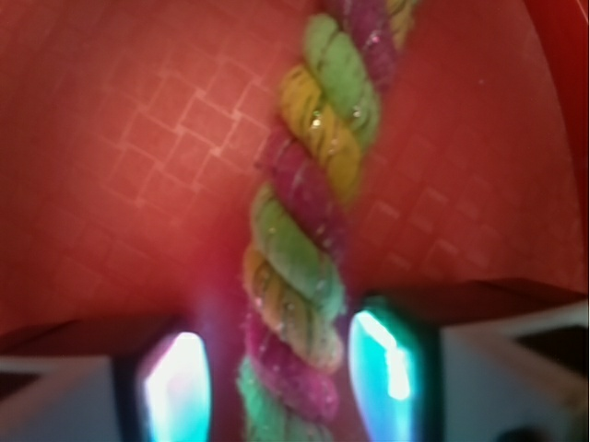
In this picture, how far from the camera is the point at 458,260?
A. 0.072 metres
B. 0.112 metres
A. 0.072 metres
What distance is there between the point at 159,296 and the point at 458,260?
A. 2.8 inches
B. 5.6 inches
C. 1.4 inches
A. 2.8 inches
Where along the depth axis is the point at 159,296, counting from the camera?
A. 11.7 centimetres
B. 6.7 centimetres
B. 6.7 centimetres
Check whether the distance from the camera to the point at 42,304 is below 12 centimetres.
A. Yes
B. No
A. Yes
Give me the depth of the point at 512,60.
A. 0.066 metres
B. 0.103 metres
A. 0.066 metres
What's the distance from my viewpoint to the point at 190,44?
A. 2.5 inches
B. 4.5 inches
A. 2.5 inches
